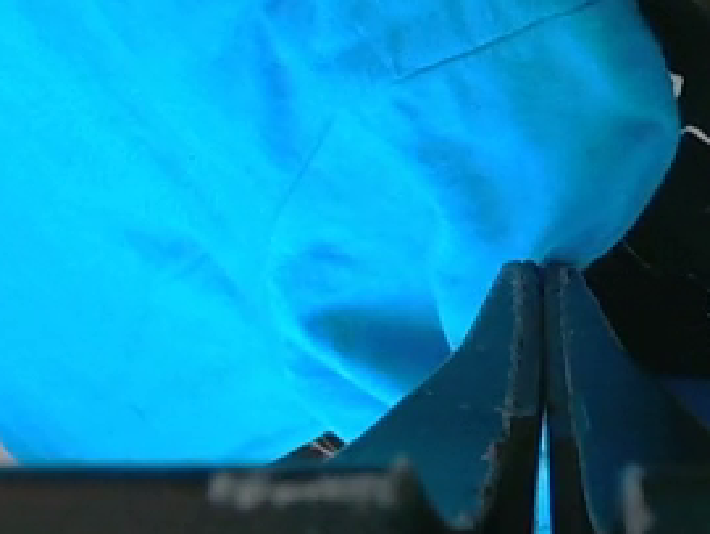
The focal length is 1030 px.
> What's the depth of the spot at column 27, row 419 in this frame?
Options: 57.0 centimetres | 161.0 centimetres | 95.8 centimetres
57.0 centimetres
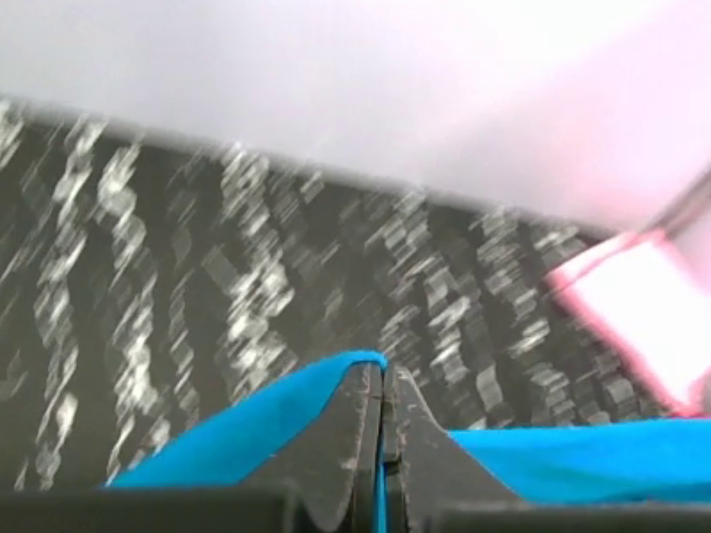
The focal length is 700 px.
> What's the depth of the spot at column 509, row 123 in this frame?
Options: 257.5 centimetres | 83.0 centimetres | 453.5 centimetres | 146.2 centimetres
83.0 centimetres
